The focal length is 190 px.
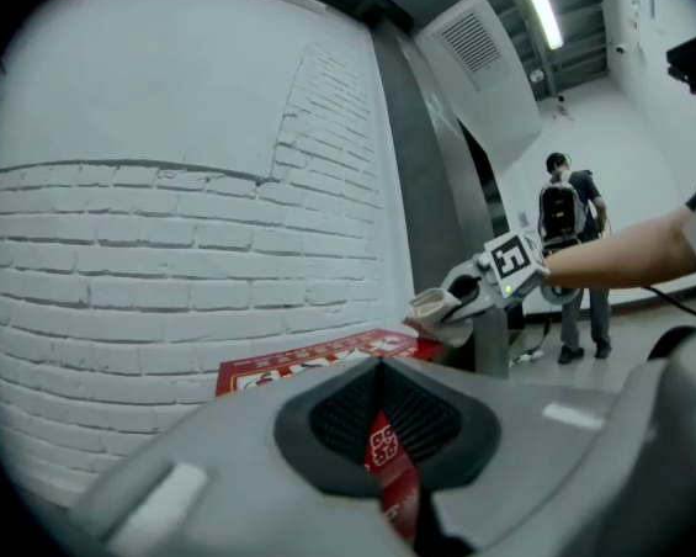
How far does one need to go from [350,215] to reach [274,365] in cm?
46.0

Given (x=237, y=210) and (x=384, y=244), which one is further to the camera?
(x=384, y=244)

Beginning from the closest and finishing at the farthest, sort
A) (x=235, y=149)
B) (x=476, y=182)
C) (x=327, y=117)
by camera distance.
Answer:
1. (x=235, y=149)
2. (x=327, y=117)
3. (x=476, y=182)

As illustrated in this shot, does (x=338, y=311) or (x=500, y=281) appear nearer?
(x=500, y=281)

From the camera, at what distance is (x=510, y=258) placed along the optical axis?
20.6 centimetres

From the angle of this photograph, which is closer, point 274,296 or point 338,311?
point 274,296

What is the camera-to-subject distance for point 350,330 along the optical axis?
51.6cm

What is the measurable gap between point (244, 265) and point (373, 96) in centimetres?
106.4

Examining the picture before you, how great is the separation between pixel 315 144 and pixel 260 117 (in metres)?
0.194

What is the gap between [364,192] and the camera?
606 mm

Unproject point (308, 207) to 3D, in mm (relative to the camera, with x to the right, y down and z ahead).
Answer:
(-113, -196, 493)

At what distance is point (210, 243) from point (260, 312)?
0.188 meters

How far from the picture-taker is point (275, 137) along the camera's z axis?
0.446m

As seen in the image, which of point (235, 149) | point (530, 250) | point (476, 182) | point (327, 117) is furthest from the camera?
point (476, 182)

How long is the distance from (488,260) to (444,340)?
172mm

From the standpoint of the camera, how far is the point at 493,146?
2030mm

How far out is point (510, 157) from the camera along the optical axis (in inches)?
75.45

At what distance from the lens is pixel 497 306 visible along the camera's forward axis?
24.0 cm

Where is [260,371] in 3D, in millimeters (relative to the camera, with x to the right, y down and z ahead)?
(-140, 148, 271)

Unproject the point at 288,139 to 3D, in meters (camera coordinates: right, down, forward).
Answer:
(-0.191, -0.416, 0.472)

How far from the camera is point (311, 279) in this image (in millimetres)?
477

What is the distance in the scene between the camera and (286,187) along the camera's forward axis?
462mm

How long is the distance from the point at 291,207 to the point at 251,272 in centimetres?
19.7
